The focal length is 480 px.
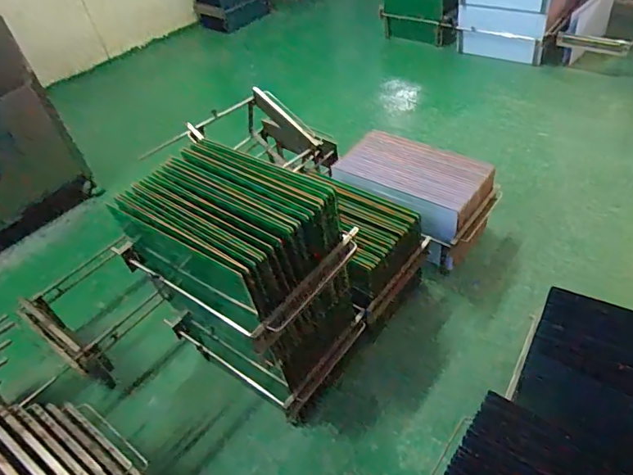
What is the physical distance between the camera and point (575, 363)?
131.3 centimetres

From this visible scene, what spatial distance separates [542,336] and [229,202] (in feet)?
3.160

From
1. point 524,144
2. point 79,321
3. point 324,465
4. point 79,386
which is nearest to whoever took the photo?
point 324,465

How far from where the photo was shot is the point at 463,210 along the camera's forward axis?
1.830 meters

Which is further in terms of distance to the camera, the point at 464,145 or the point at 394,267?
the point at 464,145

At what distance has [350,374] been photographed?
1.683m

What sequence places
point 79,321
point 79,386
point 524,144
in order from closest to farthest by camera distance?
1. point 79,386
2. point 79,321
3. point 524,144

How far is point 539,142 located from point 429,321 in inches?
52.37

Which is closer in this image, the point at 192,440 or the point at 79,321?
the point at 192,440

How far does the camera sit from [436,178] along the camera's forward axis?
1862mm

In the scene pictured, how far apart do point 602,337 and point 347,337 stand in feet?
2.513

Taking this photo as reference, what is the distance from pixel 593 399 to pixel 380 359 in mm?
681

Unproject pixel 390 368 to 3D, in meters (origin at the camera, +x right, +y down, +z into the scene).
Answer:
(0.262, 0.462, 1.680)

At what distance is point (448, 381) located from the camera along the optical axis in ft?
5.327

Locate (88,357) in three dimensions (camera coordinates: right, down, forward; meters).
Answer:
(-0.784, 0.413, 1.692)

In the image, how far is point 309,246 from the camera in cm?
121.4

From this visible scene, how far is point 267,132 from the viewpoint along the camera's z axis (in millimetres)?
2362

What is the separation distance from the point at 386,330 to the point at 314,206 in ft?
2.538

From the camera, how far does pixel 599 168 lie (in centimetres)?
219.8

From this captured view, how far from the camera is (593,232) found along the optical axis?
1964mm

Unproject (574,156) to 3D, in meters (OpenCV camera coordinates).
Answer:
(1.302, -0.407, 2.343)

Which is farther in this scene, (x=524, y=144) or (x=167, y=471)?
(x=524, y=144)

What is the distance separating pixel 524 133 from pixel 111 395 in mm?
2357
